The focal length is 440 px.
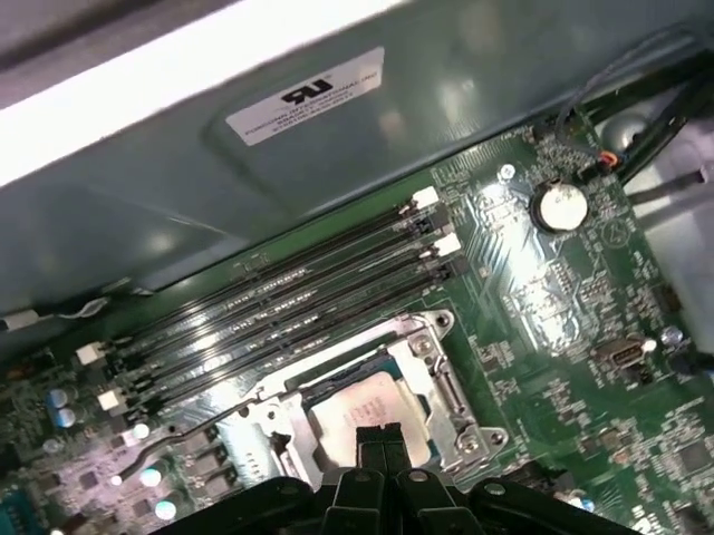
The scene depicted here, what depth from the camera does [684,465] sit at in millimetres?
190

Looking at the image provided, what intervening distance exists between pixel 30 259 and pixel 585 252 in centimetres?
19.8

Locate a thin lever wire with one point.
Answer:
[219,417]

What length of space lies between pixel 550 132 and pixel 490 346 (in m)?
0.097

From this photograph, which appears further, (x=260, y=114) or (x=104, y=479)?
(x=104, y=479)

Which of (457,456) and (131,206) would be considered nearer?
(131,206)

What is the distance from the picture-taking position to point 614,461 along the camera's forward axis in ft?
0.623

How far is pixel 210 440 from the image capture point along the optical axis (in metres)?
0.185

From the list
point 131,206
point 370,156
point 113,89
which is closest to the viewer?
point 113,89

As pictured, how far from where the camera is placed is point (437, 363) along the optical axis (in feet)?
0.609

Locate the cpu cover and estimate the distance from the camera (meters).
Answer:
(443, 376), 0.185 meters

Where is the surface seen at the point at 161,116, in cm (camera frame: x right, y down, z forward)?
(-2.9, -2.4, 6.7)

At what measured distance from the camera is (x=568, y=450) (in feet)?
0.624

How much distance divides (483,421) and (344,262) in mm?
91

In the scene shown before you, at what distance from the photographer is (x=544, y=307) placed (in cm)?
19.1

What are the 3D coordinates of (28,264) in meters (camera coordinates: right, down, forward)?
(-0.081, -0.002, 0.108)

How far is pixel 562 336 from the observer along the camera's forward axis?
0.191m

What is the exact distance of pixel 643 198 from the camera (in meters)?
0.206

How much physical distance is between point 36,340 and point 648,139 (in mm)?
280
